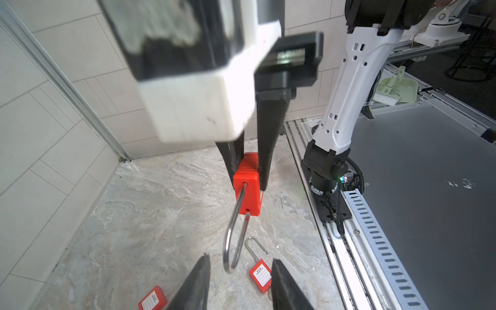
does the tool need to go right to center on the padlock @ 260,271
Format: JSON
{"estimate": true}
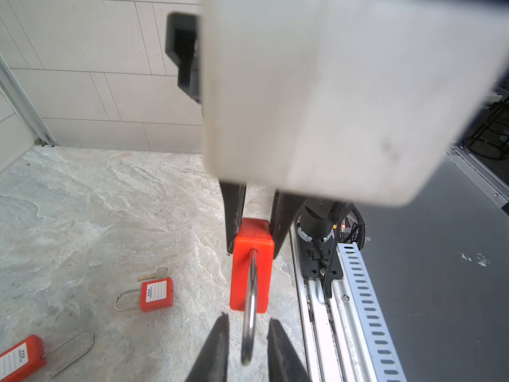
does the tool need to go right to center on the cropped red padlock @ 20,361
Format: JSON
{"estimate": false}
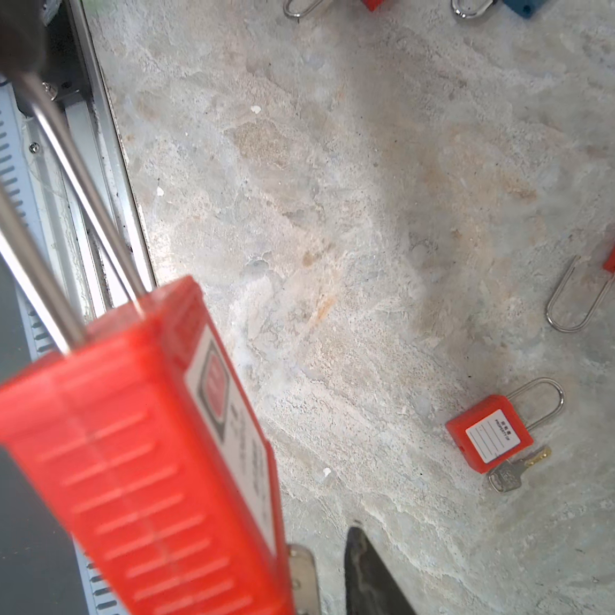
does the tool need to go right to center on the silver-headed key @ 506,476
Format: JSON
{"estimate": true}
